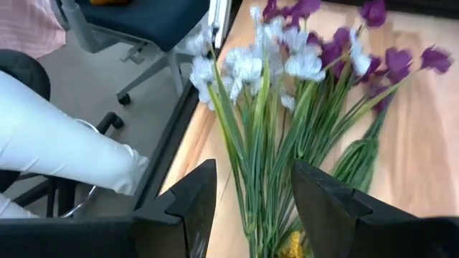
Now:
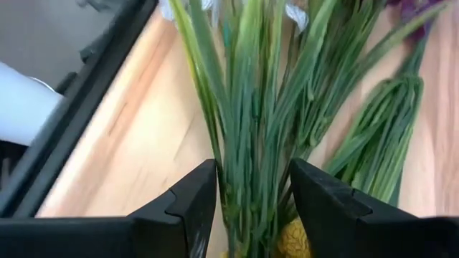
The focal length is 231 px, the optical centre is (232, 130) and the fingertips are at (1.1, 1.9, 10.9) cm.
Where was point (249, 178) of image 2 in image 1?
[260, 206]
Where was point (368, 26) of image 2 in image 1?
[340, 102]
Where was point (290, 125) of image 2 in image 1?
[286, 171]
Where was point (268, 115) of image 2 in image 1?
[270, 167]
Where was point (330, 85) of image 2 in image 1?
[314, 145]
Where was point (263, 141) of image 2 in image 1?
[267, 185]
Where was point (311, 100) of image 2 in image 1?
[301, 156]
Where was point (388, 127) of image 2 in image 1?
[351, 176]
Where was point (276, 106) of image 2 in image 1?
[275, 161]
